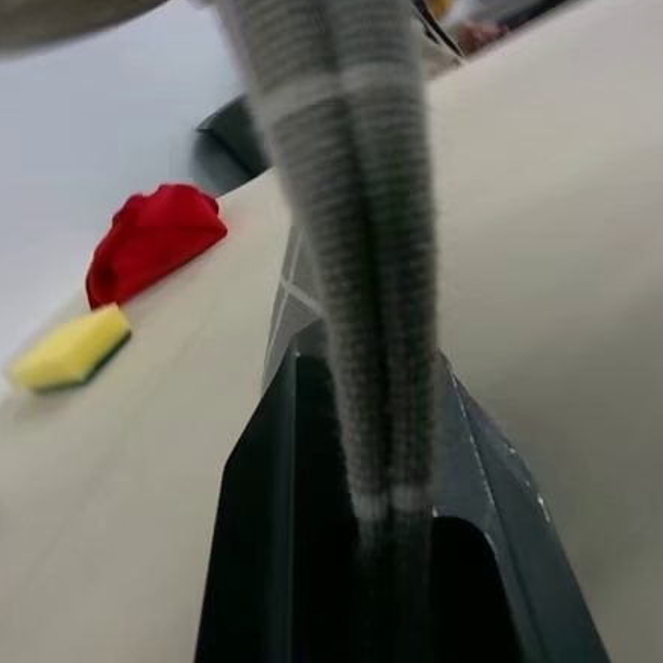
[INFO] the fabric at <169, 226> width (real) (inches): 3.5
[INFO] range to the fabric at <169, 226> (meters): 0.640
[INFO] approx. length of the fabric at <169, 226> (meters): 0.158
